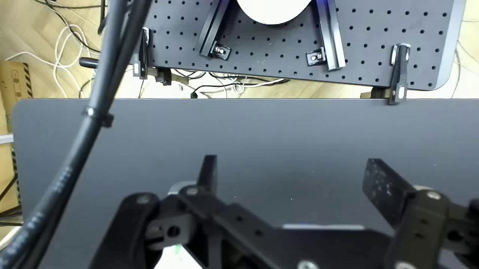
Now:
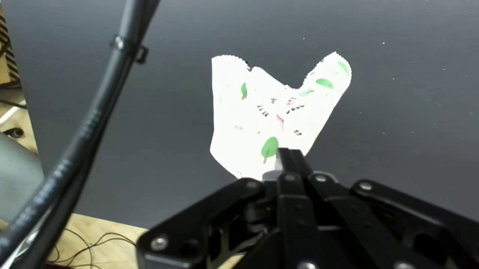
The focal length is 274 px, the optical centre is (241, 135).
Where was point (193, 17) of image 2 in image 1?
[156, 184]
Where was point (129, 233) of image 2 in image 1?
out of view
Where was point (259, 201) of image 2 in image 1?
on the gripper
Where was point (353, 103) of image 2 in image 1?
hidden
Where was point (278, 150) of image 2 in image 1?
moved
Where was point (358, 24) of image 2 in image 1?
[273, 187]
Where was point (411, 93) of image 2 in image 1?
hidden
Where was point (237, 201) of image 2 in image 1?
on the gripper
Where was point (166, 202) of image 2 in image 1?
out of view
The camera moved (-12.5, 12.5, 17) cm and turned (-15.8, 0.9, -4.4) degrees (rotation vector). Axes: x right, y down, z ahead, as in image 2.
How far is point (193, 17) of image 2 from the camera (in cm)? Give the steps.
Match in image 1: (156, 184)
Lens distortion: small
Corrected for the turn = (156, 184) rotated by (15.8, -0.9, 4.4) degrees = (151, 101)
Disparity in y = 101 - 17 = 84 px
Pixels from centre = 101 - 135 = -34 px
Depth = (focal length × move down - pixels from centre × move ahead) / disparity = (274 × 12.5 - (-34) × 17) / 84 = (3425 - (-578)) / 84 = 4003 / 84 = 47.7 cm
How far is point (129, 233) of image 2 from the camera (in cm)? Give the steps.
Match in image 1: out of view, so can't triangulate
Depth by eye ≈ 216.1 cm
